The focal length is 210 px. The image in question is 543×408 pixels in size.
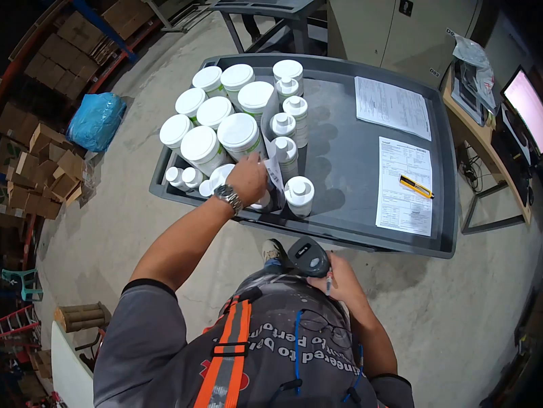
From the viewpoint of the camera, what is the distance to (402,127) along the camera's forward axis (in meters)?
0.60

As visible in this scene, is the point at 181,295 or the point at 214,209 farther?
the point at 181,295

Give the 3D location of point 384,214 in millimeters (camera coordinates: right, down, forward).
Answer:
(340, 29, 561)

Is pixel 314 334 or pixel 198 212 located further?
pixel 198 212

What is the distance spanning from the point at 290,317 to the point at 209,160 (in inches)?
15.83

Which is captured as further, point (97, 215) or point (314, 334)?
point (97, 215)

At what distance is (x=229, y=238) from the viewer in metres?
1.40

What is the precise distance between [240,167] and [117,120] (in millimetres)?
2397

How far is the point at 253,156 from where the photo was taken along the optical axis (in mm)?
451

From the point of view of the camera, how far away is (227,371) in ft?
0.56

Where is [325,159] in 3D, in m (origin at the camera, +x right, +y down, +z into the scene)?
(0.168, -0.137, 0.622)

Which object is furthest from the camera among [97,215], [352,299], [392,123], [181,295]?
[97,215]

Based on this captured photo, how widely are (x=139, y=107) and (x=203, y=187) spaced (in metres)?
2.19

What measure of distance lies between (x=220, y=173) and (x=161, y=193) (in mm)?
232

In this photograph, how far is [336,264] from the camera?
1.249 ft

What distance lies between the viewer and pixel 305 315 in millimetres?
330

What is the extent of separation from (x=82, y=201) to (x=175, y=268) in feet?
8.04

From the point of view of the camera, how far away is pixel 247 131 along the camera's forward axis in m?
0.47

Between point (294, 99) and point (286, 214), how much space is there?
0.32 m

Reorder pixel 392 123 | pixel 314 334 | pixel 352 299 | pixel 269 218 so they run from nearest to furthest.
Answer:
pixel 314 334
pixel 352 299
pixel 269 218
pixel 392 123

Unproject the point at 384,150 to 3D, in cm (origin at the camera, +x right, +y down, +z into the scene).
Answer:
(37.5, -17.5, 60.2)

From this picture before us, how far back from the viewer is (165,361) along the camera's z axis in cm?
14.6

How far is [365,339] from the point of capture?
29.5cm
